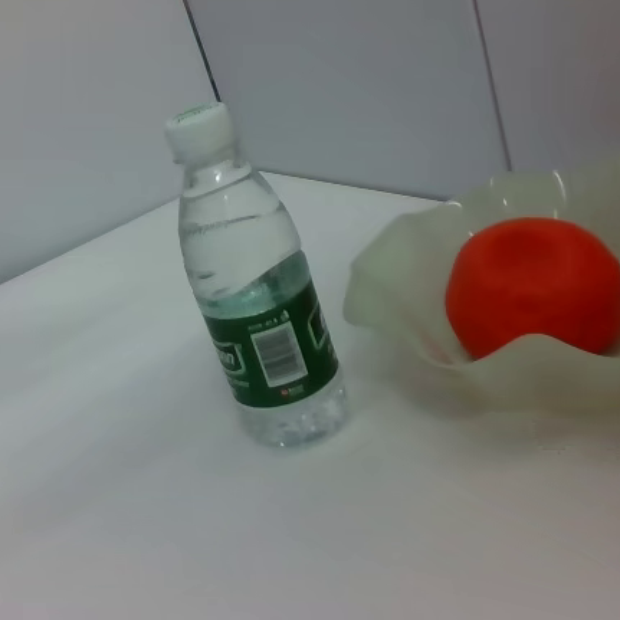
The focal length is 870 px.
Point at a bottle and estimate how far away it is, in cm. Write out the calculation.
Location: (246, 268)
Edge pixels: (194, 108), (305, 441)
Span in the image = √((305 - 194)² + (441 - 108)²) = 351 px
True span ≈ 18.0 cm
Distance = focal length · true span / span in the image = 870 · 18.0 / 351 = 44.6 cm
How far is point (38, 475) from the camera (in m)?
0.51
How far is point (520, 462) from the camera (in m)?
0.39
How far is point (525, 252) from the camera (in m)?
0.44
